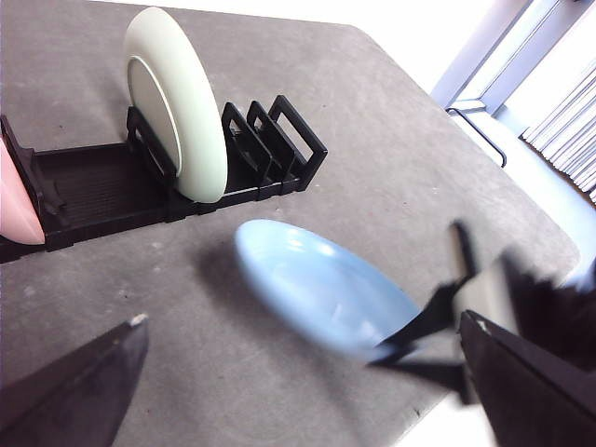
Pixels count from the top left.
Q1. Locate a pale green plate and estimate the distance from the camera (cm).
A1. [176, 102], 36.5 centimeters

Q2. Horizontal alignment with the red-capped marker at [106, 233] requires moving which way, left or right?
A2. Not in view

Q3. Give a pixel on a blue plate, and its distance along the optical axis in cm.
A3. [316, 285], 44.2 centimeters

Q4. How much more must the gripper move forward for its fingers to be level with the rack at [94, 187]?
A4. 35.2 centimeters

